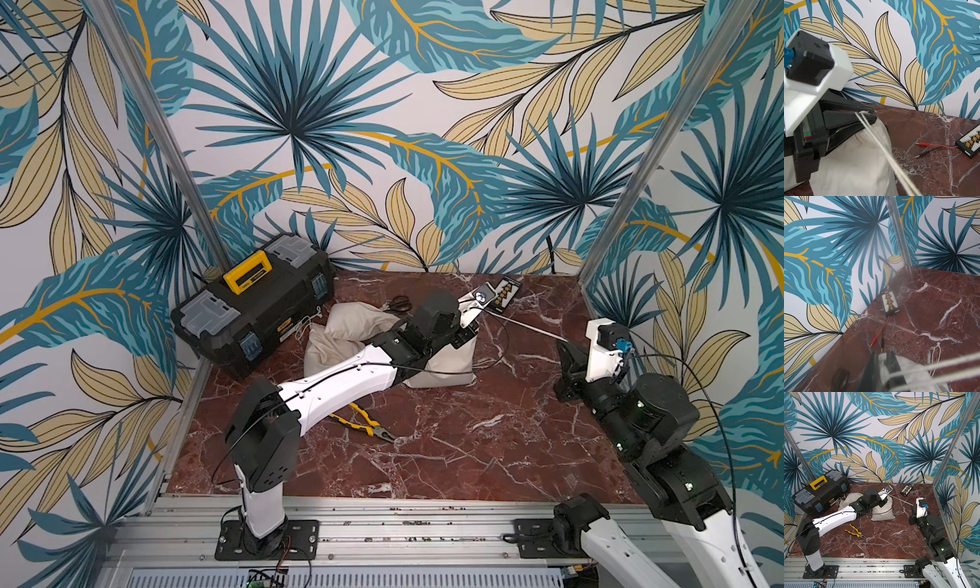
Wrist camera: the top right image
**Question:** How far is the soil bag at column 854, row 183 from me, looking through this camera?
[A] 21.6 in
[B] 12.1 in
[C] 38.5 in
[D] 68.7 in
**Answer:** [B]

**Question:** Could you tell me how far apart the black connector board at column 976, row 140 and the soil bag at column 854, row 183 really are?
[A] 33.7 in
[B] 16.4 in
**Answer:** [B]

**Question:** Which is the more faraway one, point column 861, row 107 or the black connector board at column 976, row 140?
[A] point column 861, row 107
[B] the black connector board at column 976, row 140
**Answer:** [B]

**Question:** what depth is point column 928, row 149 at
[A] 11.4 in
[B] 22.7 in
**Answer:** [B]

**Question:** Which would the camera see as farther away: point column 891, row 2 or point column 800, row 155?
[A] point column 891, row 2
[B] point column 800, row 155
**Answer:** [A]

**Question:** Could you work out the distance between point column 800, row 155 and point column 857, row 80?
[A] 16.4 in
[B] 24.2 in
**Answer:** [B]

